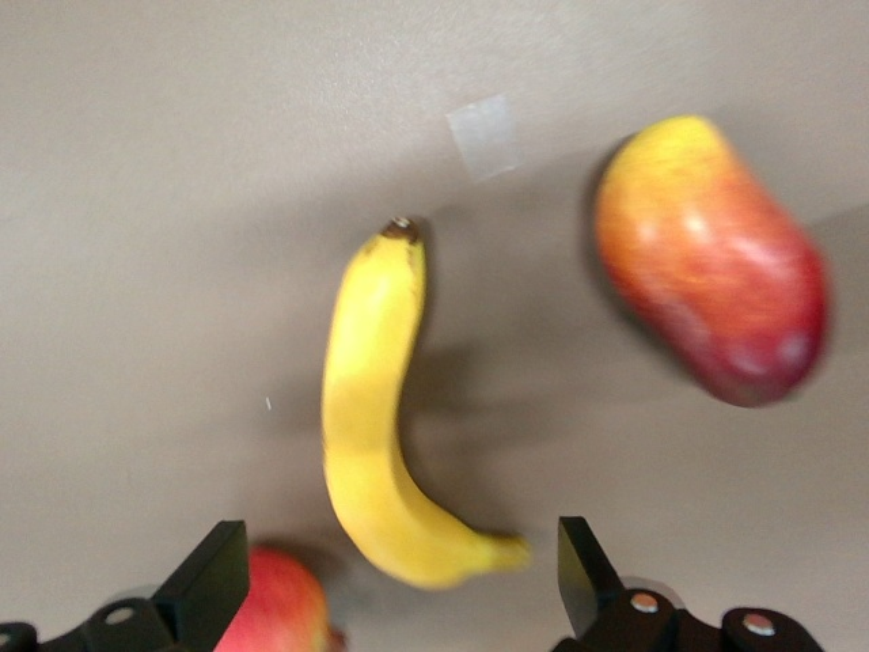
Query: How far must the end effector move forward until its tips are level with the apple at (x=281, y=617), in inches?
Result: about 3.0 in
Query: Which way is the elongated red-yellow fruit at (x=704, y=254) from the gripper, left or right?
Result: right
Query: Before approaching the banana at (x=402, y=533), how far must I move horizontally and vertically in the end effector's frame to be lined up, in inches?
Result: 0.3 in left, then 1.5 in down
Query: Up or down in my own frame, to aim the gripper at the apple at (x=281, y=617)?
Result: down
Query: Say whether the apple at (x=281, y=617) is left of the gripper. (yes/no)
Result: yes
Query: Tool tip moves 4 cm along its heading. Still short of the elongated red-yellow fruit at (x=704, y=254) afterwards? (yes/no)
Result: no
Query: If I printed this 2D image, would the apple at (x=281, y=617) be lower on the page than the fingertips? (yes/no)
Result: yes
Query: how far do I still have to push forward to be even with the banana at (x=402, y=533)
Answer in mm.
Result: about 76 mm
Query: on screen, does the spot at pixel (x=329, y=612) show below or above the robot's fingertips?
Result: below
